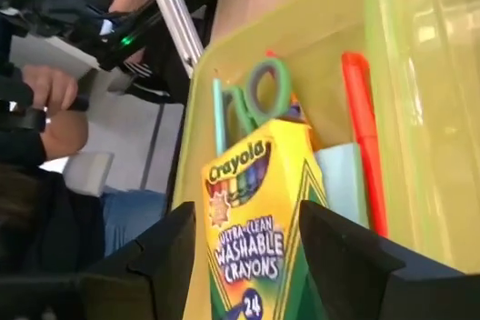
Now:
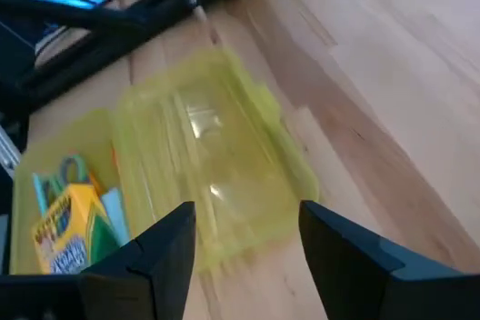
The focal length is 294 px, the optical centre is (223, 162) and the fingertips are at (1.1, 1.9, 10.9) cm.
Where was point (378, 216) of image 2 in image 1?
out of view
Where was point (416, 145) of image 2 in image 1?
out of view
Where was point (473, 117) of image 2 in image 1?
out of view
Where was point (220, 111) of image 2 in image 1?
out of view
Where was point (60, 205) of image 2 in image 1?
[250, 149]
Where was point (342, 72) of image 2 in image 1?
out of view
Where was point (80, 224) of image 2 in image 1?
[279, 199]
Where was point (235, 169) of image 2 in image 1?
out of view
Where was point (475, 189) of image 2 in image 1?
out of view
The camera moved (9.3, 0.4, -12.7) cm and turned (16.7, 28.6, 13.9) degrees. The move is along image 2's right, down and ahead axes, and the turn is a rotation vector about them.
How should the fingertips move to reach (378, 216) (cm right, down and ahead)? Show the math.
Same point in image 1: out of view, so can't triangulate
Depth by eye ≈ 20.7 cm
Right of the camera = (x - centre x) × depth / focal length = (378 - 223) × 20.7 / 294 = 10.9 cm
Down from the camera = (y - centre y) × depth / focal length = (216 - 162) × 20.7 / 294 = 3.8 cm
From the fingertips = (right, down, depth) - fingertips = (10.9, 3.8, 20.7) - (1.1, 1.9, 10.9) = (9.8, 1.9, 9.8) cm
If I closed now, would that point be between the fingertips? no
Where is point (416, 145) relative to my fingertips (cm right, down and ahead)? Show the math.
Same point in image 1: out of view, so can't triangulate
Depth by eye ≈ 21.7 cm
Right of the camera ≈ 14.4 cm
Down from the camera ≈ -1.2 cm
From the fingertips = (right, down, depth) - fingertips = (14.4, -1.2, 21.7) - (1.1, 1.9, 10.9) = (13.3, -3.1, 10.8) cm
If I closed now, would that point be between the fingertips? no
